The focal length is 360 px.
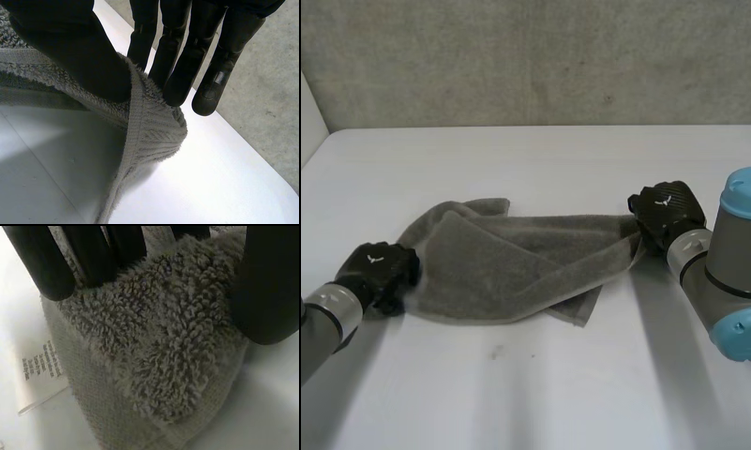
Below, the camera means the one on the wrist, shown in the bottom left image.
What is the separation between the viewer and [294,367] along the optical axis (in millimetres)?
216

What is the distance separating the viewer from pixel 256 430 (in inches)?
7.89

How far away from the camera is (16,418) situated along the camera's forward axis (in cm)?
24.9

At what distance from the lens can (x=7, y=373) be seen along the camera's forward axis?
27.7 cm

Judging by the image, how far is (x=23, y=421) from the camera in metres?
0.245

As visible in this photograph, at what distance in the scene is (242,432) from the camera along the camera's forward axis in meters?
0.201

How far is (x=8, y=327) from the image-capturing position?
313mm

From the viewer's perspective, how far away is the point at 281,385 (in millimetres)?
211

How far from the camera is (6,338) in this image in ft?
0.996
